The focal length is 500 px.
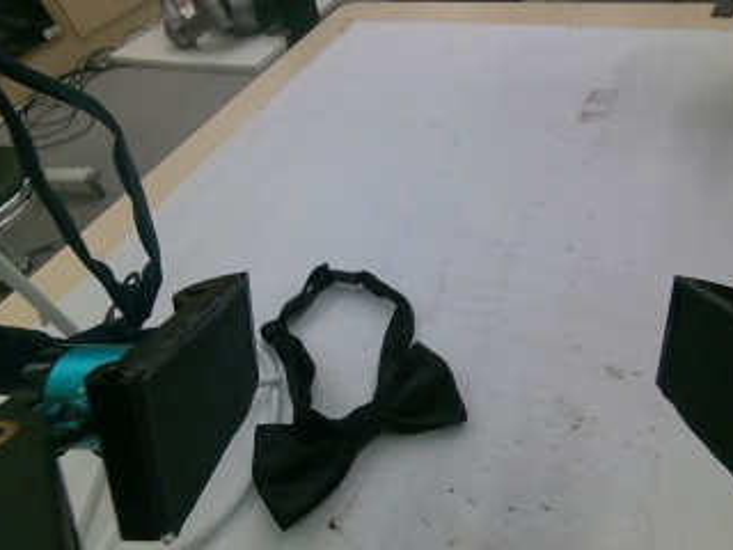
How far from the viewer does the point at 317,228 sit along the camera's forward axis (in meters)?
0.344

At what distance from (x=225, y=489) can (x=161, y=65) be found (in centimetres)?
240.7

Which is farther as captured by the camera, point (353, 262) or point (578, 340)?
point (353, 262)

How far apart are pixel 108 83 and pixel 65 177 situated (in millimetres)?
817

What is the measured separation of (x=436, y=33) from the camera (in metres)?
0.516

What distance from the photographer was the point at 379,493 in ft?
0.709

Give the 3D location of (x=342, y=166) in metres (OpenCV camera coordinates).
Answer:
(-0.018, -0.084, 0.387)

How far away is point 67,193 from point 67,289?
1533 millimetres

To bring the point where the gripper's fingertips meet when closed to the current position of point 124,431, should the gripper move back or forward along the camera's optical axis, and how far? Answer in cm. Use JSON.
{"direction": "back", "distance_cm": 5.4}

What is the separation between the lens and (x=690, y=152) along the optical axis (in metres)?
0.319

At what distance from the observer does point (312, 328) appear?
28.6cm

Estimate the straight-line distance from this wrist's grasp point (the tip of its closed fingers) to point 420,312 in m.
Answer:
0.166

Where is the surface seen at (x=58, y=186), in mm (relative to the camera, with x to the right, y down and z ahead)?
(-984, -283, 1674)

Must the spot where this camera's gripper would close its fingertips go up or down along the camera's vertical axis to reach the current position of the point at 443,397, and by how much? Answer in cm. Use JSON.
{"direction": "down", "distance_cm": 5.0}

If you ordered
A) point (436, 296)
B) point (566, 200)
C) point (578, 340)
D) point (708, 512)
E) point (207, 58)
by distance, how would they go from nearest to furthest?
point (708, 512)
point (578, 340)
point (436, 296)
point (566, 200)
point (207, 58)

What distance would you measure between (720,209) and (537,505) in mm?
212

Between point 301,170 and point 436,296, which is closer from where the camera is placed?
point 436,296

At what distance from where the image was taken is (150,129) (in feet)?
6.218

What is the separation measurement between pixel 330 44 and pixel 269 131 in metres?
0.167

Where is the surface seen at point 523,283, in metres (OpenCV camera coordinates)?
(0.089, 0.005, 0.276)

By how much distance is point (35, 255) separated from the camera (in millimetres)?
1264

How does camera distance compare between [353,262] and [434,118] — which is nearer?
[353,262]

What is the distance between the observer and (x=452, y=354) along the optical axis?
25.5 centimetres

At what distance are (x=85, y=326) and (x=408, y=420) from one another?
0.220 meters

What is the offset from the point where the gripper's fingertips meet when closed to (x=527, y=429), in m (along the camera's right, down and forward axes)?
(0.054, 0.063, 0.108)

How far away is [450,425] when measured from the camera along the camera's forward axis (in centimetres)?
22.9

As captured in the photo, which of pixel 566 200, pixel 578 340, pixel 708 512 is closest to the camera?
pixel 708 512
